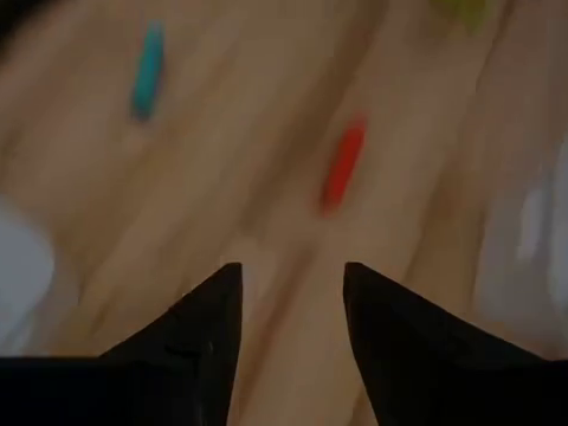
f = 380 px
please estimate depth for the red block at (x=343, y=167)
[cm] 32.1 cm
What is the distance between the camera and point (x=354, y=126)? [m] 0.338 m
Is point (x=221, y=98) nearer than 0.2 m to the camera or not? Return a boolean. false
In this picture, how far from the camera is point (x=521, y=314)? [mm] 309 mm
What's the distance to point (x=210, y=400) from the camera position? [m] 0.068 m
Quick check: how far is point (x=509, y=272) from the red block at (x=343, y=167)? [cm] 16.6 cm
